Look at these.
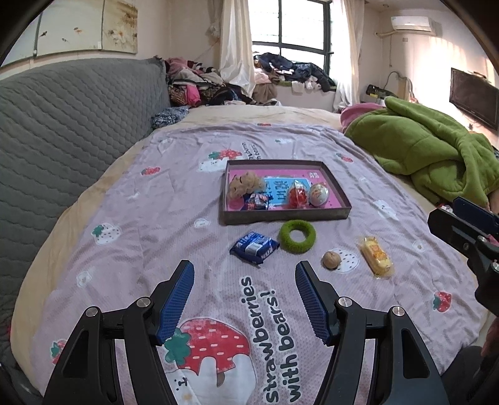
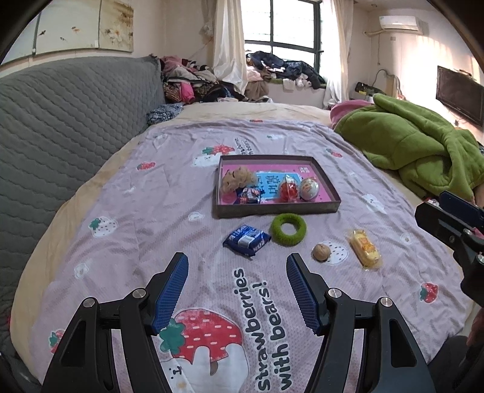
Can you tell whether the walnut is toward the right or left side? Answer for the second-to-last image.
Right

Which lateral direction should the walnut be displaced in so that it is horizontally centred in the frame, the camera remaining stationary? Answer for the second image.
Left

